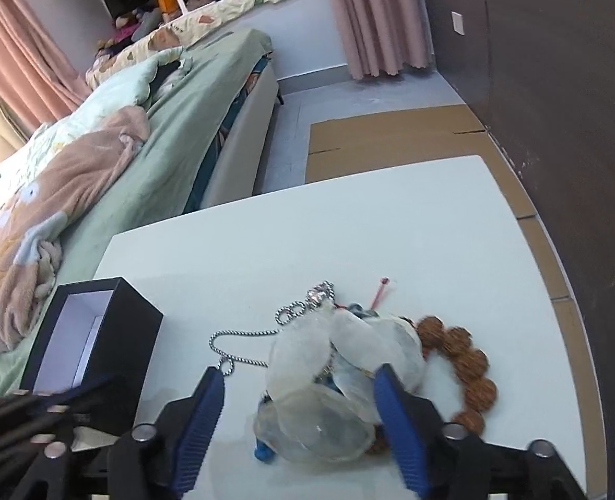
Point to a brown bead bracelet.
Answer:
(470, 373)

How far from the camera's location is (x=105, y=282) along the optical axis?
0.230 meters

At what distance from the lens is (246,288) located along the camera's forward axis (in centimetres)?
25.3

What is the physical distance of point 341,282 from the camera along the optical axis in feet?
0.754

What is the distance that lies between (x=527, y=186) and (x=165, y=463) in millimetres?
1020

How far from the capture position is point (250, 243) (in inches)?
11.24

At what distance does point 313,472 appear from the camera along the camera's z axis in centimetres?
15.0

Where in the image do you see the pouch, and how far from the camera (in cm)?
(329,383), 13.9 cm

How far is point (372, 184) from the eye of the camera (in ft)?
0.941

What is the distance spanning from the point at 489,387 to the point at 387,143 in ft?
3.538

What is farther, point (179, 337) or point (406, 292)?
point (179, 337)

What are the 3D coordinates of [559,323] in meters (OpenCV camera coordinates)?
(0.557, 0.140, 0.531)

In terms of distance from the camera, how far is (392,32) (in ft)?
4.029

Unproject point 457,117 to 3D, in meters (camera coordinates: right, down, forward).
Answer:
(0.590, -0.538, 1.105)

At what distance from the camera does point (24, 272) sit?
0.340 meters

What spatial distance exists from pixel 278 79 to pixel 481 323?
175.8 cm

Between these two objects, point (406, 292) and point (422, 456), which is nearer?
point (422, 456)

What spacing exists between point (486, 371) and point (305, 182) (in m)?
0.980

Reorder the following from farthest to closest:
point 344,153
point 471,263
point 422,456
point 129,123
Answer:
point 344,153 → point 129,123 → point 471,263 → point 422,456
